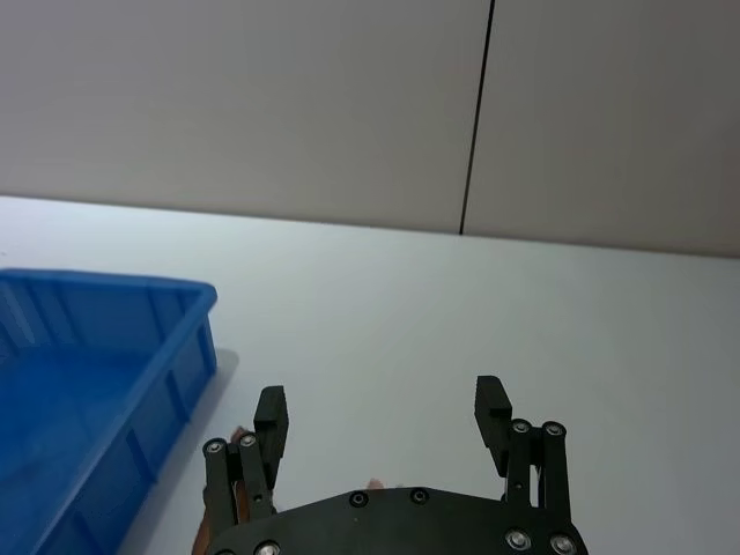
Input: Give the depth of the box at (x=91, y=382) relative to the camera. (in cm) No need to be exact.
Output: Around 34 centimetres.
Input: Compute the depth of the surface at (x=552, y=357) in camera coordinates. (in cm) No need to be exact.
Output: Looks like 39 centimetres.
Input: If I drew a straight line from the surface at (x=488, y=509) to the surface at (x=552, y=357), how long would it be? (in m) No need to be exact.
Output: roughly 0.31 metres
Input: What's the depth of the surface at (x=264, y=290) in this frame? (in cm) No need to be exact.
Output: The surface at (x=264, y=290) sits about 45 centimetres away.
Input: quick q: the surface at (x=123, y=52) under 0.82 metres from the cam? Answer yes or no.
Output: Yes.
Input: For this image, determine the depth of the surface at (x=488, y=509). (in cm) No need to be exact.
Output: About 11 centimetres.
